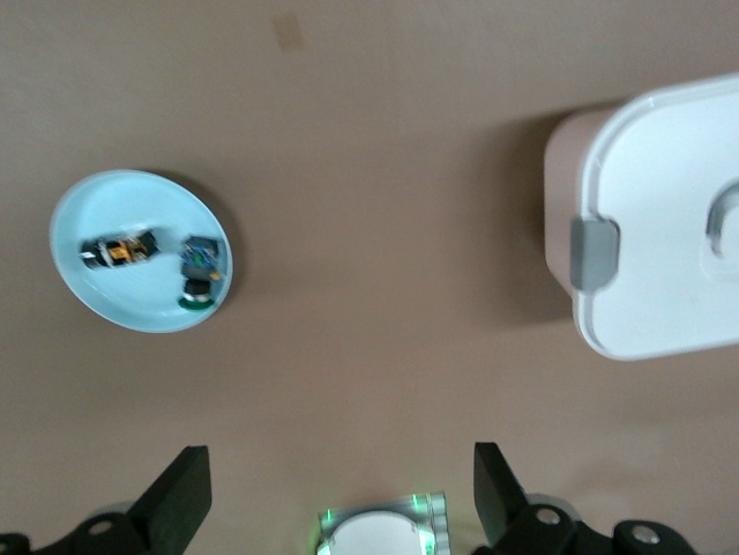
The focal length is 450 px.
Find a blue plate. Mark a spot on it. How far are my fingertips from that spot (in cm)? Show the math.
Where the fingertips would meet: at (345, 451), depth ≈ 16.4 cm
Blue plate: at (117, 202), depth ≈ 47.5 cm
Ahead = object depth − fingertip depth = 47.5 − 16.4 = 31.1 cm
Right of the fingertips ≈ -26.3 cm
Down from the fingertips ≈ -14.7 cm
Straight-line distance = √(ahead² + right² + down²) = √(31.1² + (-26.3)² + (-14.7)²) = 43.3 cm
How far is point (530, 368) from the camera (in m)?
0.60
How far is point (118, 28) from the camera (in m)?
0.41
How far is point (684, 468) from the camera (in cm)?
70.1
